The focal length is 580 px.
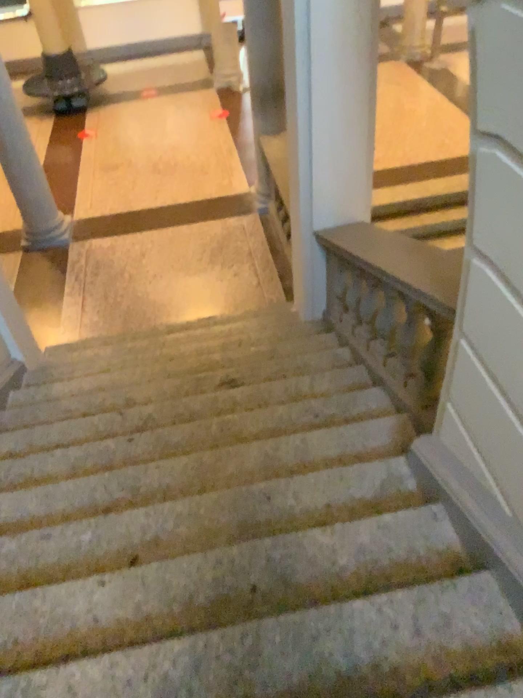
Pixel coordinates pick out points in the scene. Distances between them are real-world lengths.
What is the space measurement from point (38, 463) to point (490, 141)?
8.56 ft

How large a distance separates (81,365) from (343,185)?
7.99 feet

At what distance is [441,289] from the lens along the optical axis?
88.7 inches

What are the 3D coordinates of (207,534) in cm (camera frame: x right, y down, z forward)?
(-21, 75, 225)

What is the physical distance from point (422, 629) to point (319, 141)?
9.11 ft

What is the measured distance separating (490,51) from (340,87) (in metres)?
2.18

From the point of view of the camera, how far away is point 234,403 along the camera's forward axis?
340 centimetres

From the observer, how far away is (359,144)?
3605mm

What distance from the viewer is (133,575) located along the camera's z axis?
203cm

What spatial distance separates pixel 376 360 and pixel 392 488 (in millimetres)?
1310

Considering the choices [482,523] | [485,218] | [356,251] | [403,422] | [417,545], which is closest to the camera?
[485,218]

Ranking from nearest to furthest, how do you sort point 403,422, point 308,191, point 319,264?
point 403,422, point 308,191, point 319,264

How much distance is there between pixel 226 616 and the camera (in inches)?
72.5

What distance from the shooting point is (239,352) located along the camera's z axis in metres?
4.29

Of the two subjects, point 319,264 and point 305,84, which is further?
point 319,264

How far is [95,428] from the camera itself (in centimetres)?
334

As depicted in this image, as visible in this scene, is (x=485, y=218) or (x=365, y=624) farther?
(x=365, y=624)

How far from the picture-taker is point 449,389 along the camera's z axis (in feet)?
6.37

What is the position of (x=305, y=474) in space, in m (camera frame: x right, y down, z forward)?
(0.20, 0.58, 2.53)

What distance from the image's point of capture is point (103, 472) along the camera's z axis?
281 cm

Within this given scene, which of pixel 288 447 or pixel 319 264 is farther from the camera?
pixel 319 264

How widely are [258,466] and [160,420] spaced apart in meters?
0.86

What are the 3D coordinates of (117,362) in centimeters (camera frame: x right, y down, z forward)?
(-111, 16, 449)
